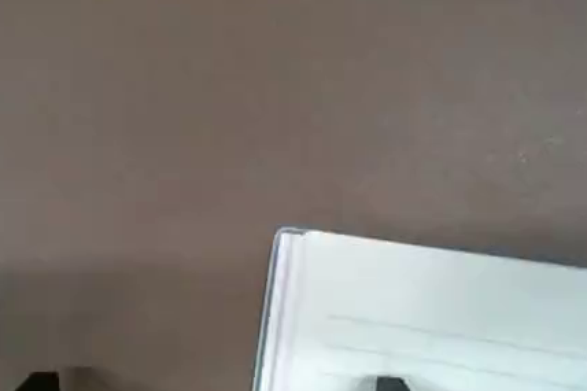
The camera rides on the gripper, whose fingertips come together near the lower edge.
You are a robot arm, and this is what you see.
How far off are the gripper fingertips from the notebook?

Roughly 9.0 cm.

